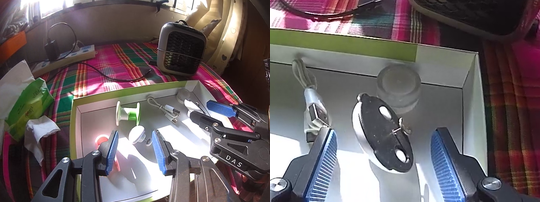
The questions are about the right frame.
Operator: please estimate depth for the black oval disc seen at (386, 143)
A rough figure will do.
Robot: The camera is 12 centimeters from the black oval disc seen at (386, 143).
